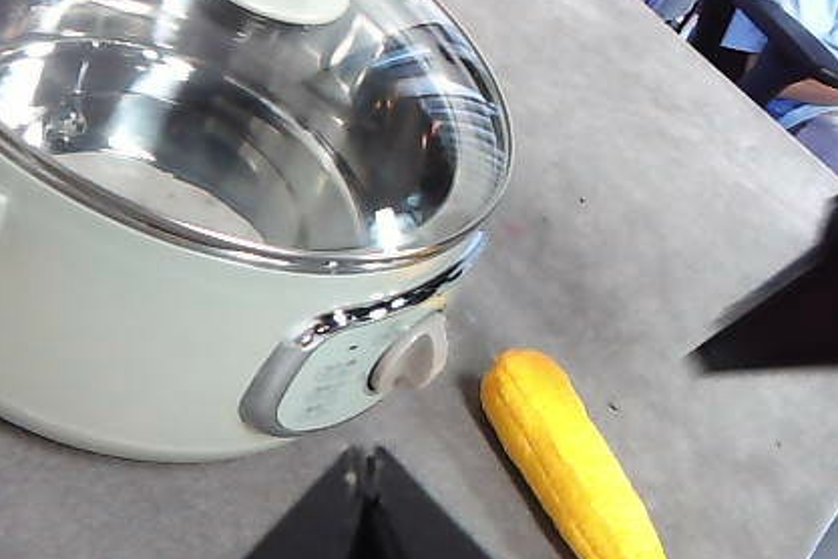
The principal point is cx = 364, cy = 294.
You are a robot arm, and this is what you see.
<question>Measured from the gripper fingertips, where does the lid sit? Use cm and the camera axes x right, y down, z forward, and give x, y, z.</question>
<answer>-9.6, -11.9, 30.2</answer>
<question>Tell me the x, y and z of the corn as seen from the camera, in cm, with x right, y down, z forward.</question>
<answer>8.4, 5.6, 44.7</answer>
